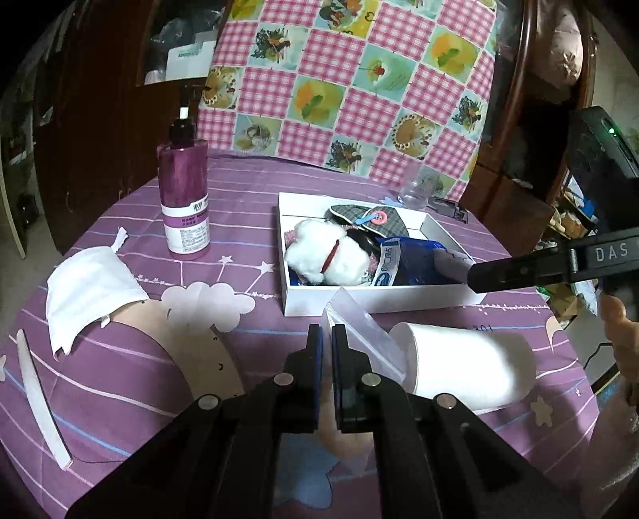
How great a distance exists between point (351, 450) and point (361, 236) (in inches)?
7.51

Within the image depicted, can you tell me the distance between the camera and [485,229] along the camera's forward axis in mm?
562

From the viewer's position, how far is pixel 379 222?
0.328 metres

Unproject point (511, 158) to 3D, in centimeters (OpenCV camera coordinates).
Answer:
(58.1, -34.4, 54.5)

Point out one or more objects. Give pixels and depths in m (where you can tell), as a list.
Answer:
- clear plastic bag (362, 333)
- thin white strip (40, 399)
- purple tablecloth (248, 200): 0.399 m
- white face mask (90, 288)
- purple pump bottle (184, 204): 0.214 m

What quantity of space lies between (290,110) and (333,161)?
176 millimetres

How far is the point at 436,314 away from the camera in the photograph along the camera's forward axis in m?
0.268

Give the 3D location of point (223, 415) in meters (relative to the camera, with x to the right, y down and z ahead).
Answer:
(-0.032, 0.047, 0.063)

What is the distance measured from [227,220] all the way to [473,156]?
0.635 m

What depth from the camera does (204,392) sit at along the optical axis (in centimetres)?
15.0

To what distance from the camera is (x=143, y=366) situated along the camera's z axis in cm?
14.7

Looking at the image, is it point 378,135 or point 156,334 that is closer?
point 156,334

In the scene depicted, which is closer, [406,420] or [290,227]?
[406,420]

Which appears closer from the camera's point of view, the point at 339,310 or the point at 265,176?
the point at 339,310

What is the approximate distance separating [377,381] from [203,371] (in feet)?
0.485

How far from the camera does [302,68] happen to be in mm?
416

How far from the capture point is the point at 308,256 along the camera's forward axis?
0.218m

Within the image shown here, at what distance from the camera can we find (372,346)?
0.453ft
